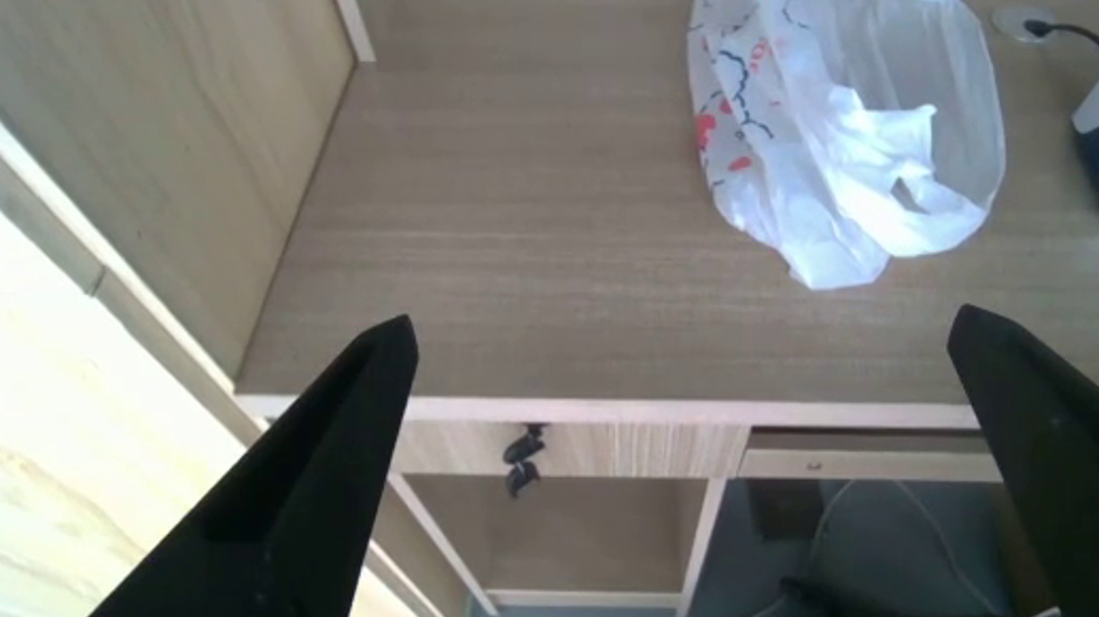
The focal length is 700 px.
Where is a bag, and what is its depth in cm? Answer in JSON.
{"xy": [792, 104], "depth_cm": 39.3}
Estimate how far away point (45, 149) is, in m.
0.27
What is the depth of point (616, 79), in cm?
56.9
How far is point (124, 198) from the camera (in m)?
0.31
